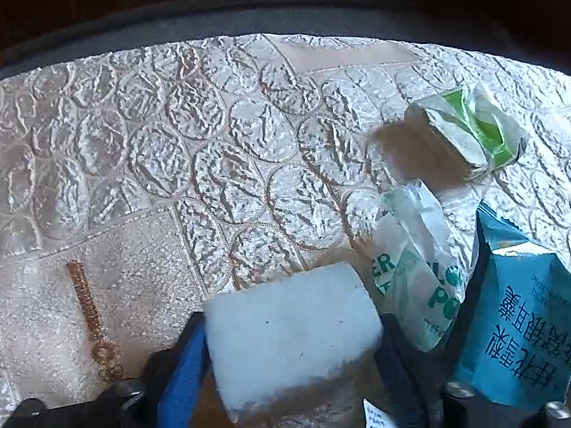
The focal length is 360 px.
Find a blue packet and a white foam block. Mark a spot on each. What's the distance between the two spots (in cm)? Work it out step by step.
Blue packet: at (515, 337), depth ≈ 11.6 cm
White foam block: at (280, 339), depth ≈ 10.9 cm
Gap across the image ≈ 9.2 cm
Depth gap = 11.6 - 10.9 = 0.7 cm
Distance = sqrt(gap across the image^2 + depth gap^2) = sqrt(9.2^2 + 0.7^2) = 9.2 cm
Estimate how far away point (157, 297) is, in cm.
13.8
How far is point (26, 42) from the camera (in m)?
0.77
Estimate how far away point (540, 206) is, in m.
0.19
